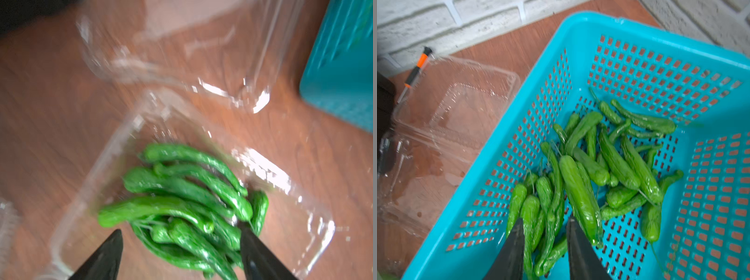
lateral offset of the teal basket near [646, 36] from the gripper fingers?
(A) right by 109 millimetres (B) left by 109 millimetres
(A) right by 109 millimetres
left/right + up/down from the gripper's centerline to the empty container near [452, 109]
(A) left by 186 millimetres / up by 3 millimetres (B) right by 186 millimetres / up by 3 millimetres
(A) left by 186 millimetres / up by 3 millimetres
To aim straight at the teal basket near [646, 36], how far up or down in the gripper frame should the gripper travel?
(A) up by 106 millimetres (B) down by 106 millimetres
(A) up by 106 millimetres
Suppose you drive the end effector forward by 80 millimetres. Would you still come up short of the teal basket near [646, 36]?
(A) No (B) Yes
(B) Yes
